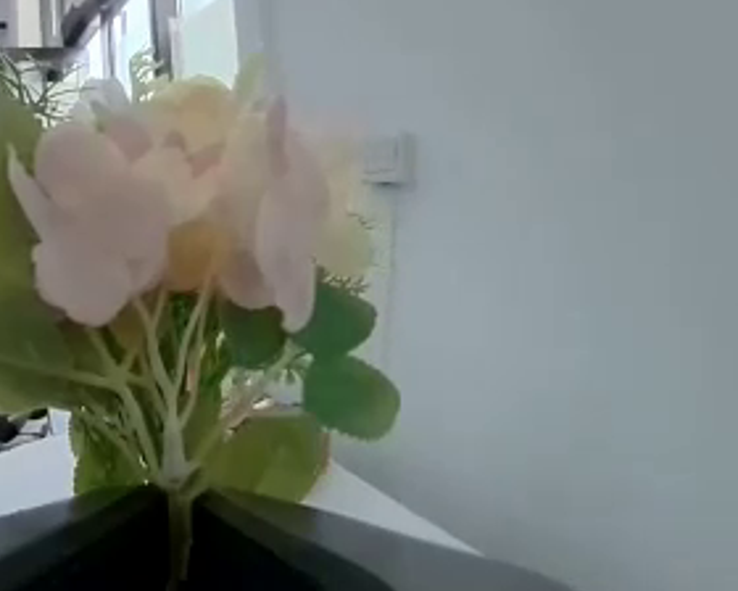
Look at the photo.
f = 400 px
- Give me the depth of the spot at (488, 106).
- It's 58.3 cm away.
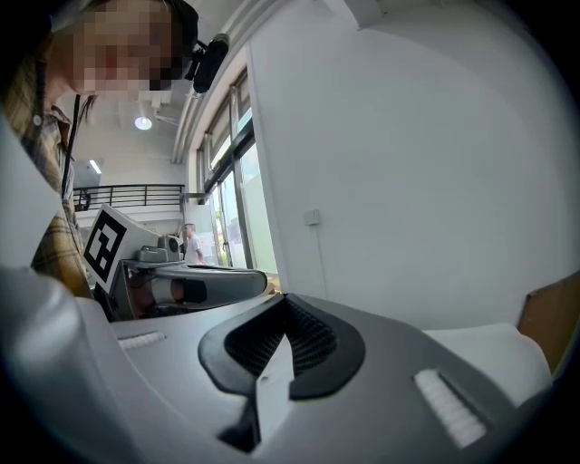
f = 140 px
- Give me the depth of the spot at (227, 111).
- It's 229.1 cm away.
